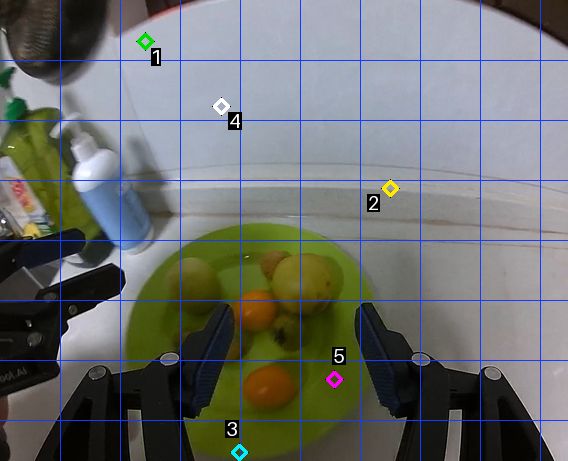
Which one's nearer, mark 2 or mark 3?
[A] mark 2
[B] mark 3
[B]

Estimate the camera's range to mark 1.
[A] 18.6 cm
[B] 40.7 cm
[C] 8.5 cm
[A]

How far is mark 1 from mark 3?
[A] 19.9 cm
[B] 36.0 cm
[B]

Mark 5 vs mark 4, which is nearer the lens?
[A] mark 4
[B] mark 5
[B]

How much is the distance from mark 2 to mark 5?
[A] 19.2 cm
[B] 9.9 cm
[A]

